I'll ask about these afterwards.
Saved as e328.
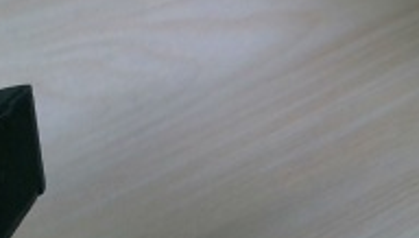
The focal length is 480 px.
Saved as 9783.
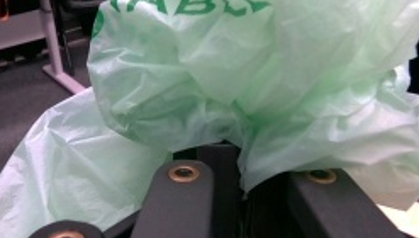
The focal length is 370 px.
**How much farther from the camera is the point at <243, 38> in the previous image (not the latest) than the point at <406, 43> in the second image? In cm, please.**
11.8

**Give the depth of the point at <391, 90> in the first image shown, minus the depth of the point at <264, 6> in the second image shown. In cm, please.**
12.3

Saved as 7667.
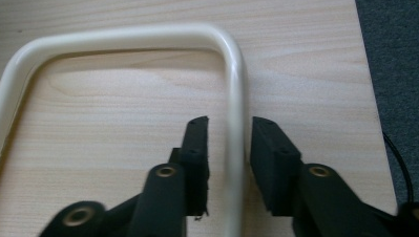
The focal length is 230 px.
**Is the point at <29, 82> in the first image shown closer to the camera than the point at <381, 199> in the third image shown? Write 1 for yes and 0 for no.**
0

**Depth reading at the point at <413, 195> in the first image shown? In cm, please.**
17.9

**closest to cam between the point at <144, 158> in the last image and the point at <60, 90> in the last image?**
point at <144, 158> in the last image

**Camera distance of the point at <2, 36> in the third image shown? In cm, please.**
18.9

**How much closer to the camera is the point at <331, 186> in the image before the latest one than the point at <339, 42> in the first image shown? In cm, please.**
12.4

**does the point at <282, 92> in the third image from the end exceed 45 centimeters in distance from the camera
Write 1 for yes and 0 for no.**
0

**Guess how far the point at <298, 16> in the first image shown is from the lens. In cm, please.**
20.0

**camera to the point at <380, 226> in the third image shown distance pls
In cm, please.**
4.8

